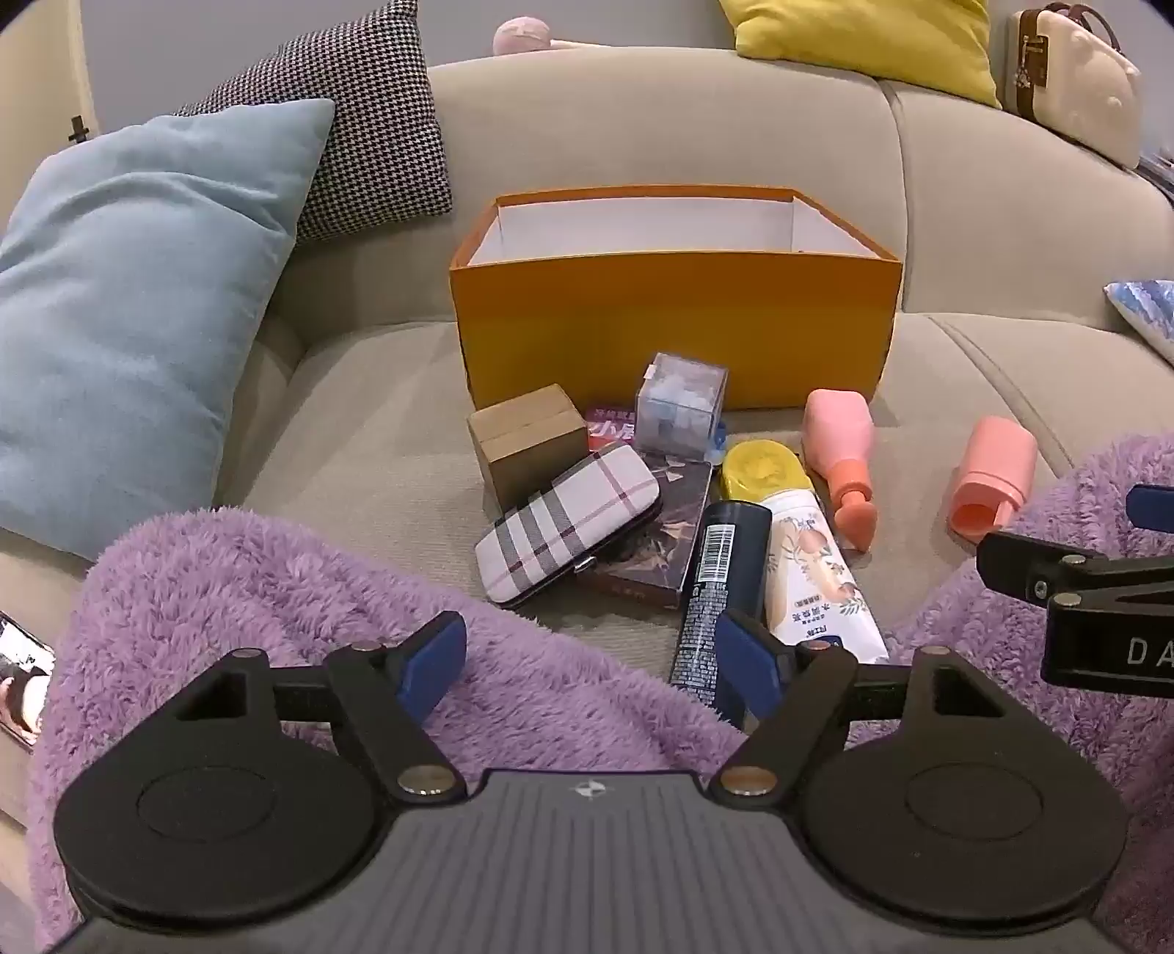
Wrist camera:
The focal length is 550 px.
To move the view from the brown cardboard cube at 526,442 over to the pink bottle at 845,455, should the frame pan left or right? right
If a robot misplaced the pink bottle at 845,455 onto the brown cardboard cube at 526,442's location, which direction in the image fixes it, right or left? right
The houndstooth cushion at 353,125 would linger in the frame longest under a pan in which direction, right or left? left
